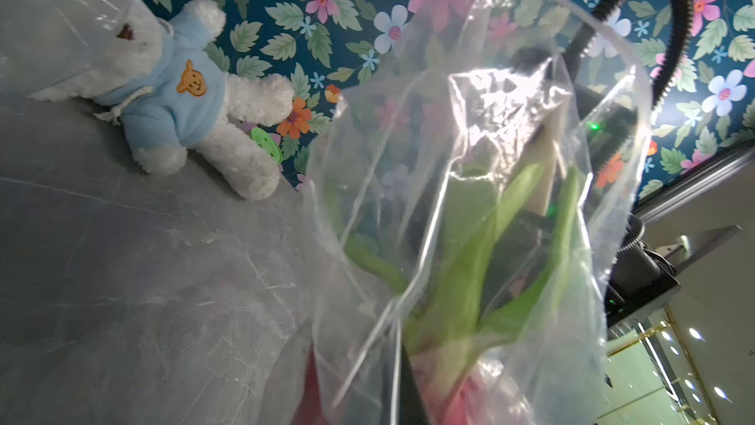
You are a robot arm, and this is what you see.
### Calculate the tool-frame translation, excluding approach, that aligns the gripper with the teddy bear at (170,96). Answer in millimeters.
left by 242 and up by 25

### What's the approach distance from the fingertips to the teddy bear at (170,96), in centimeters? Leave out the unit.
27.2

